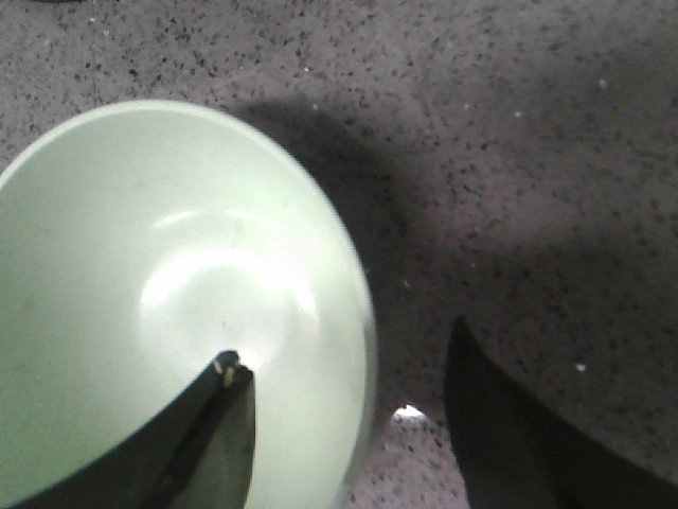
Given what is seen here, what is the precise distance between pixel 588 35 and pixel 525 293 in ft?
0.27

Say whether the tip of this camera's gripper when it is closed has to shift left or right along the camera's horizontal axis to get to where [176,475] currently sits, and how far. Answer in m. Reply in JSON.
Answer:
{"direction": "left", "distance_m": 0.023}

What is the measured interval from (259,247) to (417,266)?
2.23 inches

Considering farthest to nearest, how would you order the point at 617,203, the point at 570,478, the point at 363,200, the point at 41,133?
the point at 41,133
the point at 363,200
the point at 617,203
the point at 570,478

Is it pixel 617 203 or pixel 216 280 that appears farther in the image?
pixel 216 280

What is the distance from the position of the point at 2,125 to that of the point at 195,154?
12.3 cm

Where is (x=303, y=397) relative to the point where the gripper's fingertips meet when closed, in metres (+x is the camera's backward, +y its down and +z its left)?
(-0.061, 0.021, 0.014)

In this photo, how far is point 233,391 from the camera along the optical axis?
0.327 feet

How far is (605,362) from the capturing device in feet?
0.51

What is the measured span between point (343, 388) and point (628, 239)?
0.10 metres

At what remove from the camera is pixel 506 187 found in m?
0.17

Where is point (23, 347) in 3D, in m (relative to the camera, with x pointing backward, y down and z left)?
(-0.177, 0.035, 0.108)

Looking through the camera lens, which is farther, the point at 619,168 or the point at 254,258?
the point at 254,258

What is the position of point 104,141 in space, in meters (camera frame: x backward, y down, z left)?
(-0.152, -0.030, 0.069)

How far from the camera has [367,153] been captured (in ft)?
0.59

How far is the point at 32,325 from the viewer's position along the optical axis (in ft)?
0.59

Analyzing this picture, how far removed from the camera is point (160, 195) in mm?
178

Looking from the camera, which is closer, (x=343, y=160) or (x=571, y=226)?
(x=571, y=226)

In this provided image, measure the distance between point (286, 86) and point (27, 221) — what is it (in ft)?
0.32

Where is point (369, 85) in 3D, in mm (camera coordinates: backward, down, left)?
(-181, -55, -9)

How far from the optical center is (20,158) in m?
0.15

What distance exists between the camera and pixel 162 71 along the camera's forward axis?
0.20 meters

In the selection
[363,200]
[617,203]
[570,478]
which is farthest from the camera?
[363,200]

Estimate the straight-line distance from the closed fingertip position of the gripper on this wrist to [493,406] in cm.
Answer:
4.0

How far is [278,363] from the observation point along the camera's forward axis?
18.3 cm

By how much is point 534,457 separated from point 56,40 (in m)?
0.24

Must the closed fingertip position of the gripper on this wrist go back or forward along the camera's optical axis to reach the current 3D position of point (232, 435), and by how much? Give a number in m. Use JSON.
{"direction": "back", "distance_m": 0.018}
